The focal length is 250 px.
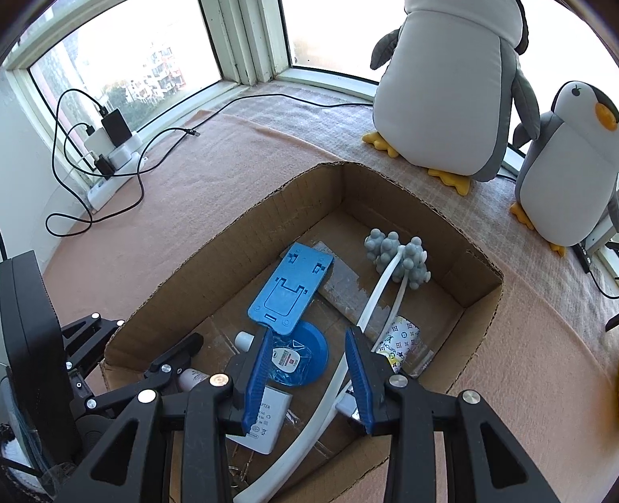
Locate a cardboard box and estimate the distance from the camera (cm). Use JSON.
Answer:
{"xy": [480, 312], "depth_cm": 14.0}

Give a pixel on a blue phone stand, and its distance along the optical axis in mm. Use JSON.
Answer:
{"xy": [293, 288], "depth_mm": 191}

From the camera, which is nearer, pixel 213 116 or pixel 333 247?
pixel 333 247

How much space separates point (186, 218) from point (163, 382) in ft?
0.646

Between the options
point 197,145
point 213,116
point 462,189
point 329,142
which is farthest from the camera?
point 213,116

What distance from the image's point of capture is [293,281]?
0.636ft

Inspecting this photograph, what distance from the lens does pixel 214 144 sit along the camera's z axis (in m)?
0.346

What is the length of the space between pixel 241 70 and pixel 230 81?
40mm

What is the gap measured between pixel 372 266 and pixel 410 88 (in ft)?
0.657

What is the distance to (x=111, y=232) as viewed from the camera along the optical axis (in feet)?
0.923

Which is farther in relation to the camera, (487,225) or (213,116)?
(213,116)

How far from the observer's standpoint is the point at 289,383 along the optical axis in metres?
0.148

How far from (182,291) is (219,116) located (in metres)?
0.374

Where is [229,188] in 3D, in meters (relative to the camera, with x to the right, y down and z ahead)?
(-0.096, -0.077, 0.284)

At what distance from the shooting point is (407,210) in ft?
0.593

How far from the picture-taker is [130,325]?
14.2 centimetres

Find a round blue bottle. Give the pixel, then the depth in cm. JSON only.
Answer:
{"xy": [303, 360], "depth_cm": 15.2}

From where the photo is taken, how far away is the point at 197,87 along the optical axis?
1.407ft

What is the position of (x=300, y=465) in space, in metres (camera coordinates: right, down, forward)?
(-0.007, 0.158, 0.134)

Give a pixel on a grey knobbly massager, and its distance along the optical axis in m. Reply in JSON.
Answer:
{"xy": [399, 256], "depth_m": 0.159}

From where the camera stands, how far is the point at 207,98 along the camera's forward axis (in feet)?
1.424
